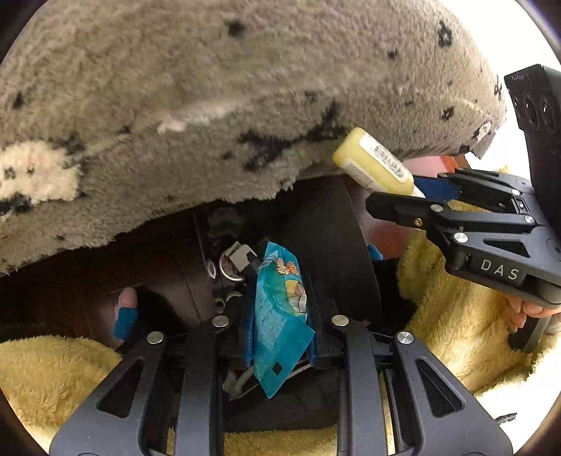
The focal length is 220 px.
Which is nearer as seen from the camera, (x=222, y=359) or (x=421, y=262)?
(x=222, y=359)

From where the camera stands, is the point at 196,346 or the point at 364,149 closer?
the point at 196,346

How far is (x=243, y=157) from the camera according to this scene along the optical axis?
0.463 ft

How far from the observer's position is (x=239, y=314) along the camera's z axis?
0.269 ft

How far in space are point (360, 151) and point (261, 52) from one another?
80 mm

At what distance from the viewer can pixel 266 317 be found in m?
0.079

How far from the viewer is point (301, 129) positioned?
13.7 centimetres

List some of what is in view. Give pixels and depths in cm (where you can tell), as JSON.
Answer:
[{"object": "dark round bin", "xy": [333, 246]}, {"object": "yellow fleece", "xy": [456, 333]}, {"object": "crinkled blue snack wrapper", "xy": [279, 316], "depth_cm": 7.6}]

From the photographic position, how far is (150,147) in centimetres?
9.2

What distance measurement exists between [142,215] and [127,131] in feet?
0.279

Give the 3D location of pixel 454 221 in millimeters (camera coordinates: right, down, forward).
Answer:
(85, -2, 81)

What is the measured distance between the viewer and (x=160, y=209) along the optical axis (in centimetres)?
15.4

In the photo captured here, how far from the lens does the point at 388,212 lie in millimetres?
122

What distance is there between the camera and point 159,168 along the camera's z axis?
0.109 m

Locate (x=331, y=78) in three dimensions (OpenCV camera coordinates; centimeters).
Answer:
(2.8, -8.3, 10.0)

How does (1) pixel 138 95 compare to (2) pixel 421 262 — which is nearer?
(1) pixel 138 95

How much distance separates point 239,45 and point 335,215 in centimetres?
22.9

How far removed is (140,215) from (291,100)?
136mm
